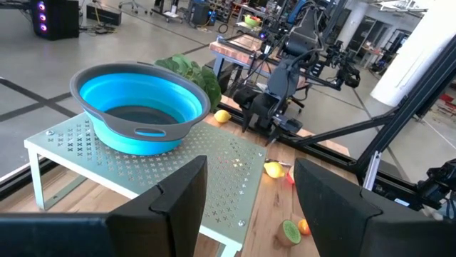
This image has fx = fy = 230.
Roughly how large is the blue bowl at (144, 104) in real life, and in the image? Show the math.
Physical span ≈ 16.8 cm
Edges: (83, 108), (209, 108)
Span in pixels = 209 − 83 = 126 px
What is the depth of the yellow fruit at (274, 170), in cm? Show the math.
Physical span ≈ 4.6 cm
Edges: (270, 162), (278, 177)
Span in pixels = √((278 − 270)² + (177 − 162)²) = 17 px
Distance = focal length × physical span / span in pixels = 230 × 4.6 / 17 = 62.2 cm
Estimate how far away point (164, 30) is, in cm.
472.7
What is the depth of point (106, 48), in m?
3.146
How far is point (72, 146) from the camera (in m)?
0.322
